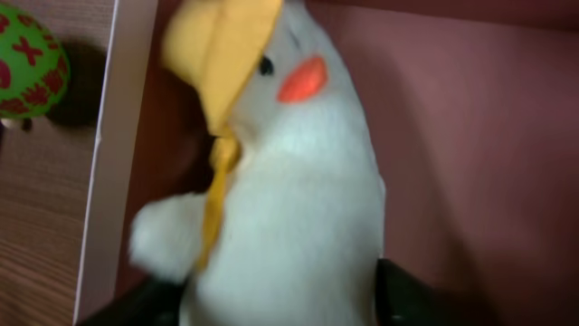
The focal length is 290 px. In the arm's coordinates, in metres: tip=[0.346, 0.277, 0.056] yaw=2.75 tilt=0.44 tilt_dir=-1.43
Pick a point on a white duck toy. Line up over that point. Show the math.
White duck toy: at (272, 240)
Where the gripper would land: (286, 269)
Error right in the image ≈ 0.002 m
Error up in the image ≈ 0.015 m
Image right, in the arm's axes = (cos(yaw), sin(yaw)) = (cos(2.75), sin(2.75)) = (-0.924, 0.382)
Image up, in the arm's axes = (-sin(yaw), cos(yaw)) = (-0.382, -0.924)
Move = error right · image right + error up · image up = 0.002 · (-0.924, 0.382) + 0.015 · (-0.382, -0.924) = (-0.008, -0.013) m
Goal = tip + move = (0.346, 0.277) + (-0.008, -0.013) = (0.338, 0.264) m
Distance to move = √((-0.008)² + (-0.013)²) = 0.015 m
Lined up already (within 0.02 m)? 0.015 < 0.02, so yes
